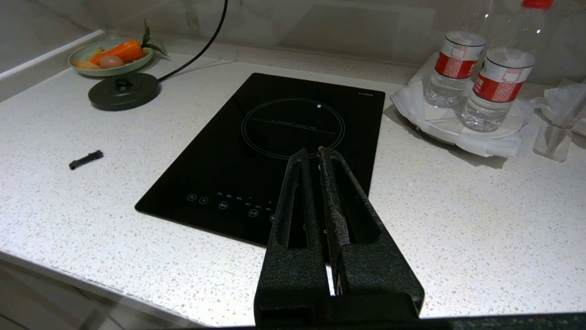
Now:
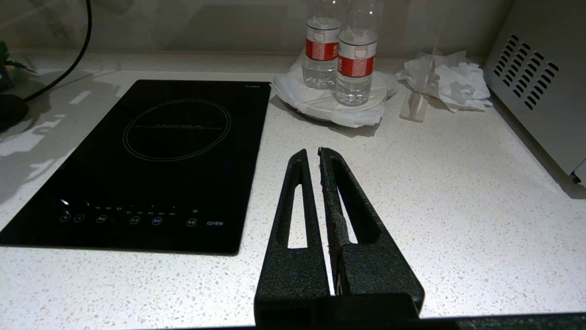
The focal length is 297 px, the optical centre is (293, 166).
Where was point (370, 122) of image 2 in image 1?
[505, 154]
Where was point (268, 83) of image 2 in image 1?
[382, 93]
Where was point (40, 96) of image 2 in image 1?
[170, 78]
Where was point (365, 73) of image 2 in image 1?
[508, 99]
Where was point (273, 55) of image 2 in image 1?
[390, 64]
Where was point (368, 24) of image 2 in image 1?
[530, 45]
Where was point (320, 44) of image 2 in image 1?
[457, 60]
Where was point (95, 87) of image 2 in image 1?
[214, 75]
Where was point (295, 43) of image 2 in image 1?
[417, 55]
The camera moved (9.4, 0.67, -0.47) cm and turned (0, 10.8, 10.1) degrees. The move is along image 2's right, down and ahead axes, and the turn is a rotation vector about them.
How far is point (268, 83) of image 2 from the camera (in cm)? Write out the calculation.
In image 1: (382, 93)
Lens distortion: small
Without the rotation = (382, 93) rotated by (0, -10.8, -10.1) degrees = (310, 86)
Shift in x = 310 - 268 = 42 px
Pixels from centre = 310 - 293 = 17 px
Depth = (focal length * move right - pixels from centre * move ahead) / shift = (297 * 9.4 - 17 * (-0.47)) / 42 = (2791.8 - (-7.99)) / 42 = 2799.79 / 42 = 66.7 cm
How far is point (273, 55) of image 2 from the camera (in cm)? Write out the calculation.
In image 1: (390, 64)
Lens distortion: small
Without the rotation = (390, 64) rotated by (0, -10.8, -10.1) degrees = (313, 58)
Shift in x = 313 - 273 = 40 px
Pixels from centre = 313 - 293 = 20 px
Depth = (focal length * move right - pixels from centre * move ahead) / shift = (297 * 9.4 - 20 * (-0.47)) / 40 = (2791.8 - (-9.4)) / 40 = 2801.2 / 40 = 70.0 cm
